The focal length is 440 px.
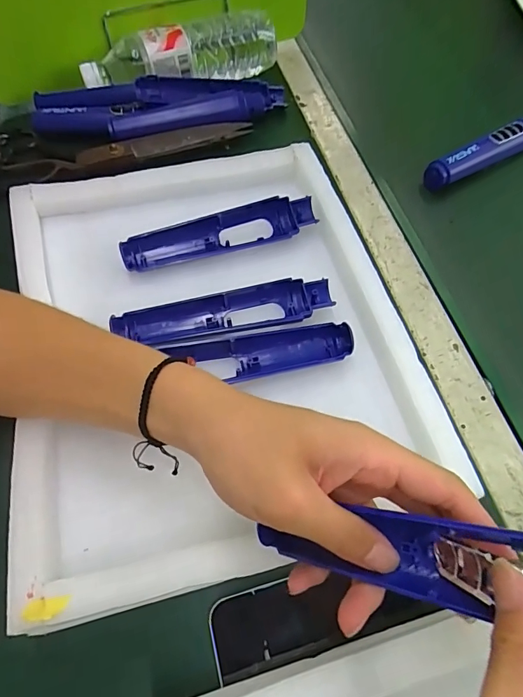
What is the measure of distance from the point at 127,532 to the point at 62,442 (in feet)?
0.244

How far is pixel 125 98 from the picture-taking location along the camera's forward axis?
493 mm

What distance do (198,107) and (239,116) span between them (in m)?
0.047

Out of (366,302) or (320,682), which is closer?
(320,682)

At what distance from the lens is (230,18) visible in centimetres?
53.7

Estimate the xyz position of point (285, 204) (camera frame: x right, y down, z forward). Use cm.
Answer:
(2.3, -13.1, 39.7)

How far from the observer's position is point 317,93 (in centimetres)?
54.7

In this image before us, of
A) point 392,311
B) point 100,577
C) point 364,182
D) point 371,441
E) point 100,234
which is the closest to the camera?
point 371,441

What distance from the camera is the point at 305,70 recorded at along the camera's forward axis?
566 millimetres

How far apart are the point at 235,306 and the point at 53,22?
28.1 centimetres

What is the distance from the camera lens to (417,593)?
194 mm

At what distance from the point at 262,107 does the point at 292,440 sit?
1.470 ft

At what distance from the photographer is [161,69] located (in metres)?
0.499

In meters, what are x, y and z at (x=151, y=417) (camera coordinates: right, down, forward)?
(-0.059, 0.037, 0.233)

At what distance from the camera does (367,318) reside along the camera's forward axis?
0.344 metres

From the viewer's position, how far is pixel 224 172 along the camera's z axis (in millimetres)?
425

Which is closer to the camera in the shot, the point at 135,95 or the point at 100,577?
the point at 100,577

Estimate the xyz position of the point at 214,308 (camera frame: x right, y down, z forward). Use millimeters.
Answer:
(-38, -33, 356)

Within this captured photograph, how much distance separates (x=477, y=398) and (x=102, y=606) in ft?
0.999

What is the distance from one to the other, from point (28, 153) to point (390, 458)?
491 millimetres

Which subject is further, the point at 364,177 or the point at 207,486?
the point at 364,177

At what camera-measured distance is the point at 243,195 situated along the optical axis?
17.17 inches

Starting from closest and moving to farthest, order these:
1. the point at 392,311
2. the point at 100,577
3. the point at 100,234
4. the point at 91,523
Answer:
the point at 100,577 → the point at 91,523 → the point at 392,311 → the point at 100,234
